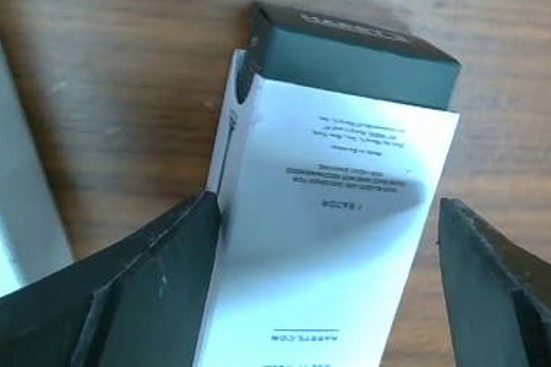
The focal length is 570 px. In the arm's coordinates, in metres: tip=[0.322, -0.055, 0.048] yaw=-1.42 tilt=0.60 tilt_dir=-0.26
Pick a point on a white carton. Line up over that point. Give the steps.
White carton: pixel (324, 178)
Going straight down, the gripper lands at: (326, 207)
Offset right in the image ≈ -0.001 m
Offset up in the image ≈ 0.008 m
Image right, in the arm's axes = (cos(yaw), sin(yaw)) = (cos(-1.42), sin(-1.42)) = (0.150, -0.989)
Image up, in the arm's axes = (-sin(yaw), cos(yaw)) = (0.989, 0.150)
Move = offset right × image right + offset up × image up = -0.001 × (0.150, -0.989) + 0.008 × (0.989, 0.150) = (0.008, 0.002) m
New position = tip + move = (0.322, -0.055) + (0.008, 0.002) = (0.330, -0.053) m
Distance to move = √(0.008² + 0.002²) = 0.008 m
Already lined up (within 0.02 m)? 0.008 < 0.02, so yes
